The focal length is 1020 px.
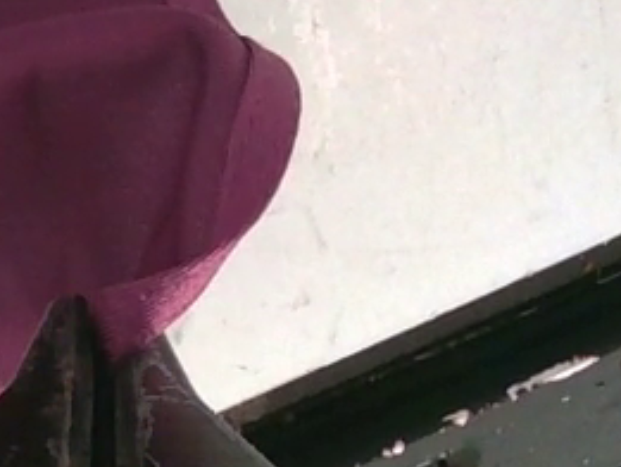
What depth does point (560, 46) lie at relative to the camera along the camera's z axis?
22.1 cm

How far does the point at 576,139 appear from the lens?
233 millimetres

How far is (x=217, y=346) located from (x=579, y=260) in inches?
3.58

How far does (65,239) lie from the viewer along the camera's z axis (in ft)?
0.55

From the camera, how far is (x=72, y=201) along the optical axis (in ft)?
0.55

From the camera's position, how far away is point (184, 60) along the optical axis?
0.17m

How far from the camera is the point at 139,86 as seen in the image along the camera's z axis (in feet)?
0.56

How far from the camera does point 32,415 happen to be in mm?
98

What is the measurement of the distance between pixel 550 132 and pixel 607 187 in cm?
2.4

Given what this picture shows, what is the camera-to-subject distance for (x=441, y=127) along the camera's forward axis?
21.6 centimetres

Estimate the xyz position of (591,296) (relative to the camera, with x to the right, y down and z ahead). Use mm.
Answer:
(65, 15, 259)

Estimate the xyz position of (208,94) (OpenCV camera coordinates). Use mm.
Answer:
(-18, -24, 174)

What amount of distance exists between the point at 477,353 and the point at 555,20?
0.08 m

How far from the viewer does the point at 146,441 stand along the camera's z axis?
0.09 meters

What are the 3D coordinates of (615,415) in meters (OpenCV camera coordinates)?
(0.074, 0.045, 0.273)

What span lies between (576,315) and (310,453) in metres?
0.07

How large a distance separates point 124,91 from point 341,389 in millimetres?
96

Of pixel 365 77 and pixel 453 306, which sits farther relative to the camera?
pixel 453 306

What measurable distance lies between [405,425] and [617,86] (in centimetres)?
8.8

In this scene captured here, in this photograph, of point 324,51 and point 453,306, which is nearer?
point 324,51
